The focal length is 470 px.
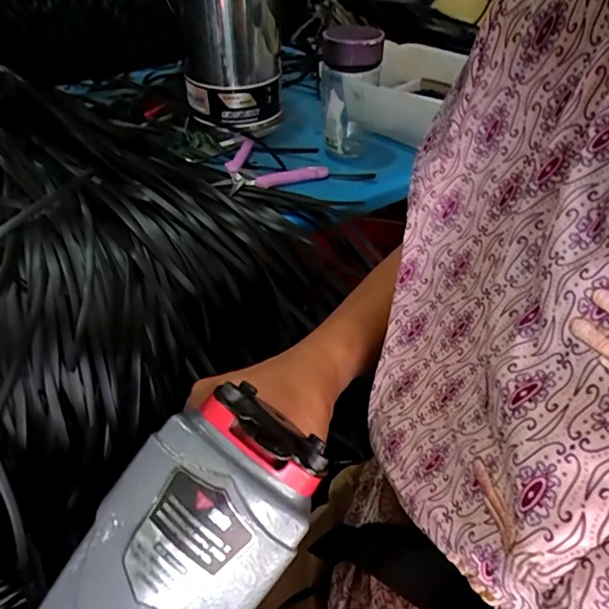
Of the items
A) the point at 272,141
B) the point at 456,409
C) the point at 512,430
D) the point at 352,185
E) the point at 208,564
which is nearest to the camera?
the point at 208,564

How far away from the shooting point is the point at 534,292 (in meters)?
0.19

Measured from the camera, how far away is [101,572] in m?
0.14

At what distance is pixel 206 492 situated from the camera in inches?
5.67

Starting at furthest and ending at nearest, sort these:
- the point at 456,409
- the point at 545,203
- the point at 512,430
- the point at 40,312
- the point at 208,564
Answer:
the point at 40,312 → the point at 456,409 → the point at 545,203 → the point at 512,430 → the point at 208,564

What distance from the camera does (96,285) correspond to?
460 millimetres

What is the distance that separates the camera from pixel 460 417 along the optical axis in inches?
8.30

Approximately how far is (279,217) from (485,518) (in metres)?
0.46

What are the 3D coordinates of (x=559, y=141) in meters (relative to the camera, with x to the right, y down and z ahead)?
(0.107, -0.068, 0.194)

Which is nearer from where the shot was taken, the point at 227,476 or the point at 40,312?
the point at 227,476

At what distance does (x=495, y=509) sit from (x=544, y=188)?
13.2 cm

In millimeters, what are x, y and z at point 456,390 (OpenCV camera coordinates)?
(74, 42, 225)

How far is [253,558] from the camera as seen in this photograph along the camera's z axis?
0.473 ft

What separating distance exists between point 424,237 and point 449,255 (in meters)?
0.02

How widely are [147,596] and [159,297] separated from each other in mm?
373

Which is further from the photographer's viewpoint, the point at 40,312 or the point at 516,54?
the point at 40,312

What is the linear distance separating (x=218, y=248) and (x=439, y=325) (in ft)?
1.07

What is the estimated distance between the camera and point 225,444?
0.500 ft

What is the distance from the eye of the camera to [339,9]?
0.98 m

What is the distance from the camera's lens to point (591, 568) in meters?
0.13

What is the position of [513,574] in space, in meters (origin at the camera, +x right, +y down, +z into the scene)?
(0.070, 0.090, 0.155)

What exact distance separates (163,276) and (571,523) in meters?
0.43

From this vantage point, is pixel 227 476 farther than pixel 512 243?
No
